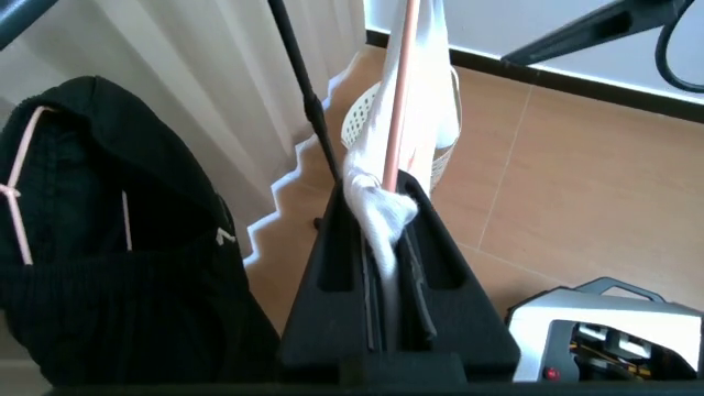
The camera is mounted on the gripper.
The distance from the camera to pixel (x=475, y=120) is 142.2 cm.
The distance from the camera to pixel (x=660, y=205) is 114.5 cm.
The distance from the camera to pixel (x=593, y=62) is 122.1 cm.
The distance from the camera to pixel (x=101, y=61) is 58.9 cm.
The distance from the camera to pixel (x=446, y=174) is 135.9 cm.
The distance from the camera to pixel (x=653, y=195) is 116.1 cm.
